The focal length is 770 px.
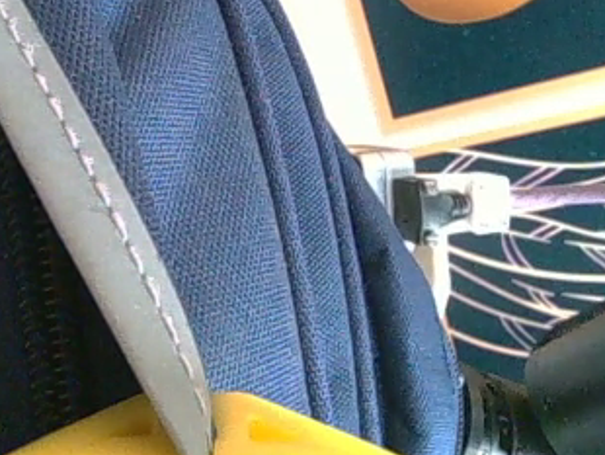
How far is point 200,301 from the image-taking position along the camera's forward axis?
0.103m

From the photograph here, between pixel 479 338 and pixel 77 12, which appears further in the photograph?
pixel 479 338

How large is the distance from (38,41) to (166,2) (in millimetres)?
46

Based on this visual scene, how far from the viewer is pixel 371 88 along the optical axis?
30.81 inches

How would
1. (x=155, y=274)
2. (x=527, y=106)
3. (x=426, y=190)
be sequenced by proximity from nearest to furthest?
(x=155, y=274)
(x=426, y=190)
(x=527, y=106)

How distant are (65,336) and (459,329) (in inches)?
29.41

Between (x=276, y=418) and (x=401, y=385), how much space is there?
0.308ft

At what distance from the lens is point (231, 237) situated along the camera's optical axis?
0.367ft

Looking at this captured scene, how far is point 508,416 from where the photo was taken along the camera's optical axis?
307mm

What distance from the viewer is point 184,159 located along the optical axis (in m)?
0.108

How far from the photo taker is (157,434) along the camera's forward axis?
3.17 inches

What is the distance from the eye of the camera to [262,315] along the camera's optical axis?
113 millimetres

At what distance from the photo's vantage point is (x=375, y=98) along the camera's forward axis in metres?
0.784

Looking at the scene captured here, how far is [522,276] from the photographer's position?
0.775 metres

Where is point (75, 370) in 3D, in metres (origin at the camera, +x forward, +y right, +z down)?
(0.090, -0.027, 0.017)

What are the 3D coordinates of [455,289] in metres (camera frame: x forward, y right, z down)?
(0.802, 0.148, 0.060)

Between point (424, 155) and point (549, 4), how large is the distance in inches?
7.00

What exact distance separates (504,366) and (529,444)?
1.680 ft

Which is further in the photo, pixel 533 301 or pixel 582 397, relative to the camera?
pixel 533 301

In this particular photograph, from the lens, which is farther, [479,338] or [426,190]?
[479,338]

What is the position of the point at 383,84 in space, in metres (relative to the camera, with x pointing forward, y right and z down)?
(0.777, 0.079, -0.142)

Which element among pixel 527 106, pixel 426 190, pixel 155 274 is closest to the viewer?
pixel 155 274

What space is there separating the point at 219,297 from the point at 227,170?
0.067ft
